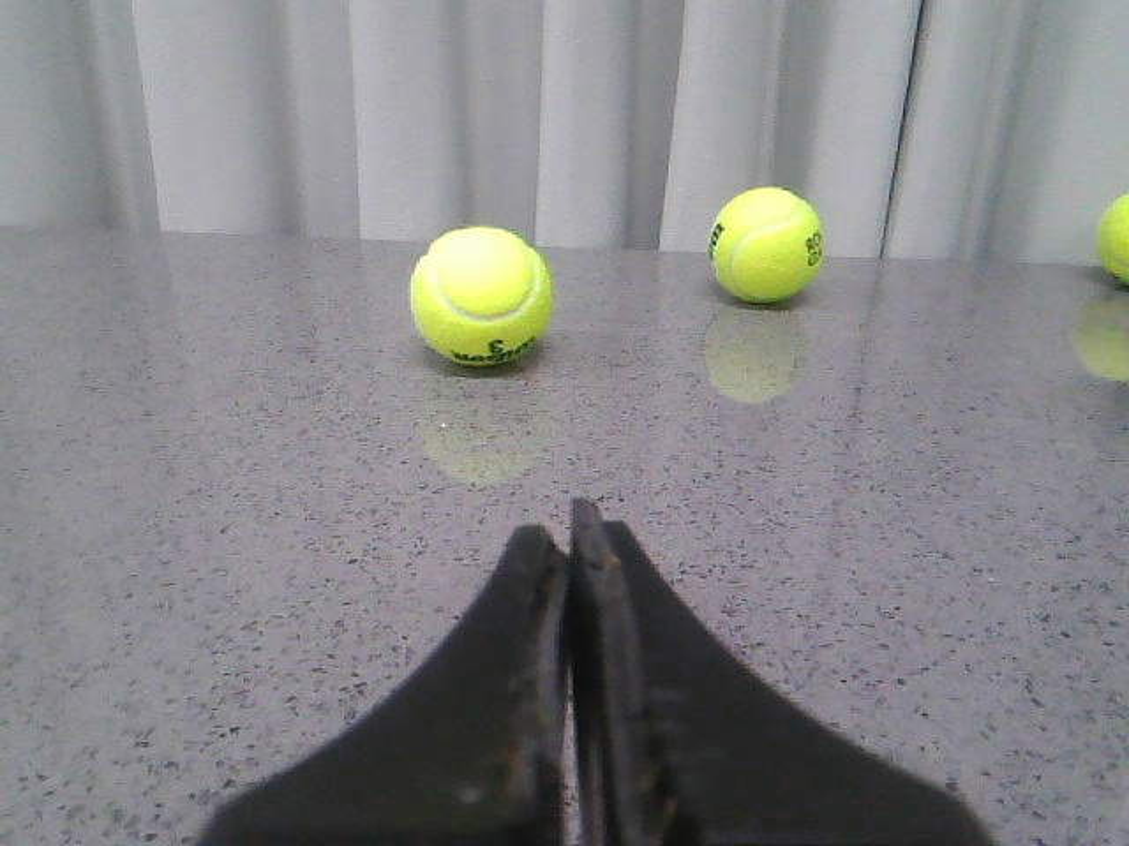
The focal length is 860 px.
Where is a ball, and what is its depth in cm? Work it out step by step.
Location: (480, 282)
Opposite edges: (411, 296), (551, 296)
Apparent size = 551 − 411 = 140 px
Real size ≈ 6.5 cm
Depth = focal length × real size / apparent size = 860 × 6.5 / 140 = 39.9 cm
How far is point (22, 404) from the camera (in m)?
0.38
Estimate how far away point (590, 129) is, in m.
0.62
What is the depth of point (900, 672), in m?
0.23
